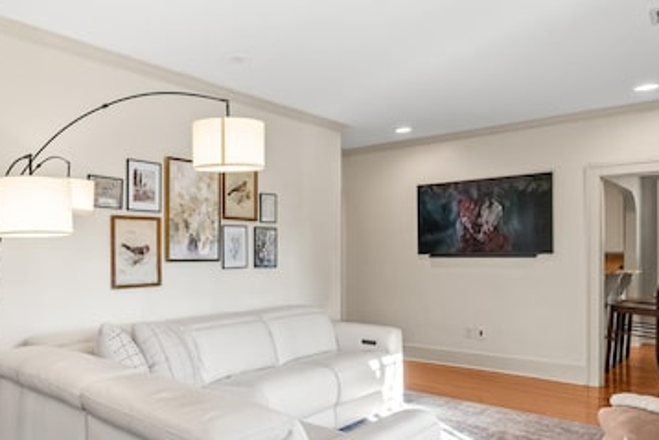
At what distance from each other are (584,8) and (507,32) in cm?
42

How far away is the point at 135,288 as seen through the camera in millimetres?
3596

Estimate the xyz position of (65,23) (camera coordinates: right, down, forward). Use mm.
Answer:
(-1523, -1127, 3035)

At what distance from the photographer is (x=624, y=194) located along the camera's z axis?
8334 mm

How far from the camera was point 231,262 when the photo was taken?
173 inches

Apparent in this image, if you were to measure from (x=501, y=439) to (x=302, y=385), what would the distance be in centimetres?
149

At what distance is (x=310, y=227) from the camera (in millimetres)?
5326

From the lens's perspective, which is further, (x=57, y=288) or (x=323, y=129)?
(x=323, y=129)

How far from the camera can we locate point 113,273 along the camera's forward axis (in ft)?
11.3

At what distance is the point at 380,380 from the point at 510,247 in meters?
2.56

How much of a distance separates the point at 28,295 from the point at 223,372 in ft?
4.26

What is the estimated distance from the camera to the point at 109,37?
3.28 metres

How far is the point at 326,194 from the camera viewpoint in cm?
556

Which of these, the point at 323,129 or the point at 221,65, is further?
the point at 323,129

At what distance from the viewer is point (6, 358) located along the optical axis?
2416 mm

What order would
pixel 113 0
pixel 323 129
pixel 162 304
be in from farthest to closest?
pixel 323 129, pixel 162 304, pixel 113 0

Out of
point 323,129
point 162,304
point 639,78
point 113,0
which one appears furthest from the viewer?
point 323,129

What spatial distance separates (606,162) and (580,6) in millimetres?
2744

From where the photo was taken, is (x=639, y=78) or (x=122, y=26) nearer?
(x=122, y=26)

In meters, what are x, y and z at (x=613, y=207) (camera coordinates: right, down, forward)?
(3.52, -0.13, 7.51)

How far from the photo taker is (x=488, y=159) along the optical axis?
6278mm

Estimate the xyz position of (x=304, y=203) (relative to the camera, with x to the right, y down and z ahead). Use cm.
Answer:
(-27, -15, 525)

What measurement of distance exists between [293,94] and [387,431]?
10.9 ft
